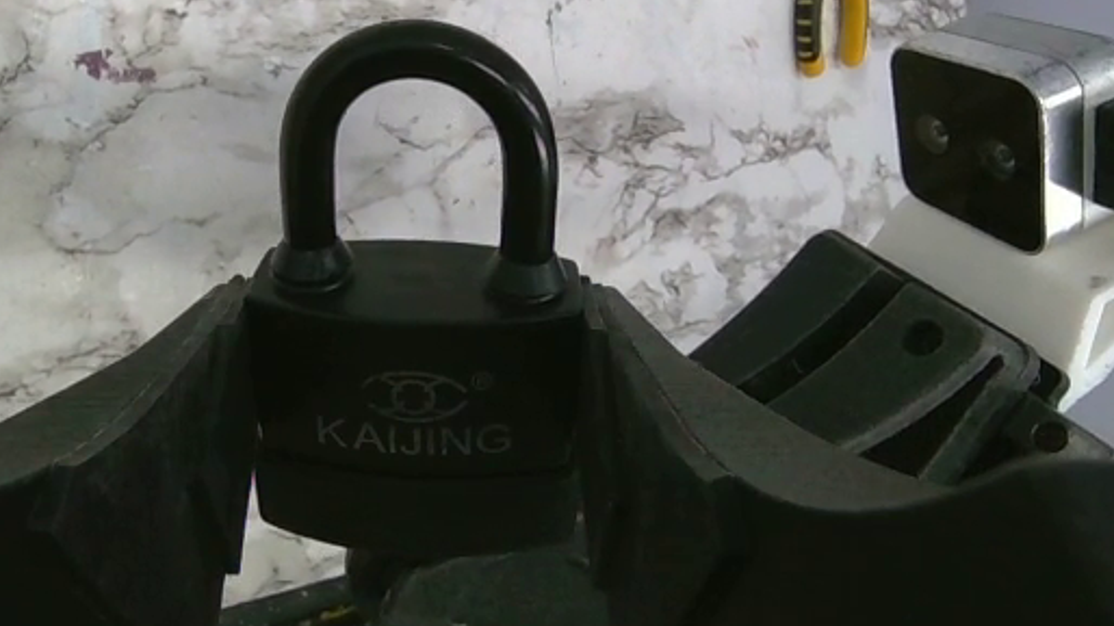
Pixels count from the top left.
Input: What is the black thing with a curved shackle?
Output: A padlock
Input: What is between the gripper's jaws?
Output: A black padlock
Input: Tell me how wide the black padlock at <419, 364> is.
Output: approx. 5cm
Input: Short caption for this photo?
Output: Gripper holding a KAIJING padlock
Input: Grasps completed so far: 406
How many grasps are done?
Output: So far, 406 grasps have been completed.
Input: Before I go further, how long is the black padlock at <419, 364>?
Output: approx. 8cm
